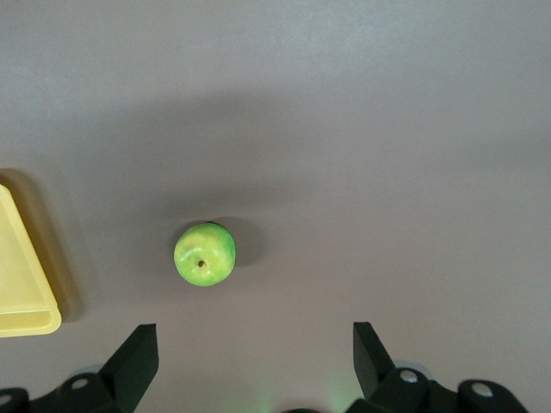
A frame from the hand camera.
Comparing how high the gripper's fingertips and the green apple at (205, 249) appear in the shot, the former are lower.
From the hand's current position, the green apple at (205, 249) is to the left.
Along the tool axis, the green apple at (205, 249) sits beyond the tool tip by 25 centimetres.
